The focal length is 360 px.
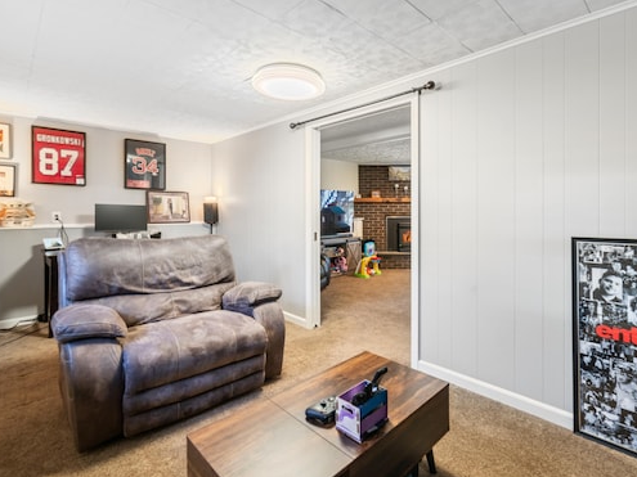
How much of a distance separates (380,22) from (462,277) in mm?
1687

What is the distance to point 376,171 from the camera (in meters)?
8.04

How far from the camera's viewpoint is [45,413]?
2.20m

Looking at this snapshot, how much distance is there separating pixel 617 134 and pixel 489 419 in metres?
1.73

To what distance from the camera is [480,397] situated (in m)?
2.30

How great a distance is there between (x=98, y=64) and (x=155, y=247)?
137 centimetres

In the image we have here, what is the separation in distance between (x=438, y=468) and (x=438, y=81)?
7.95 feet

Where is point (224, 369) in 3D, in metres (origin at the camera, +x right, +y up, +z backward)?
(-0.57, -0.81, -2.21)

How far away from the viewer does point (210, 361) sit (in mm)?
2112

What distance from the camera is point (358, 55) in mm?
2412

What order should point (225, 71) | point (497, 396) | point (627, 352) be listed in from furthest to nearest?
point (225, 71), point (497, 396), point (627, 352)

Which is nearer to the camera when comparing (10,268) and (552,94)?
(552,94)

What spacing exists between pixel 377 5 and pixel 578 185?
147 centimetres

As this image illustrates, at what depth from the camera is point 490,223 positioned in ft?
7.48

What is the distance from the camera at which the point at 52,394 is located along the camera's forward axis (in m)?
2.45

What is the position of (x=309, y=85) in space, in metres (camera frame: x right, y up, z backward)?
(-0.06, 1.11, -2.59)

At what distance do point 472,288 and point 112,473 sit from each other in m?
2.26

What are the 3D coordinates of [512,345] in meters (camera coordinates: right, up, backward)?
(1.24, -0.68, -2.19)

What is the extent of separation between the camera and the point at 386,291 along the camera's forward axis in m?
5.65

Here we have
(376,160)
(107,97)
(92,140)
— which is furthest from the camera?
(376,160)

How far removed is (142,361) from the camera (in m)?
1.90

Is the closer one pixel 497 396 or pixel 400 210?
pixel 497 396

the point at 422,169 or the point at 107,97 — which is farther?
the point at 107,97
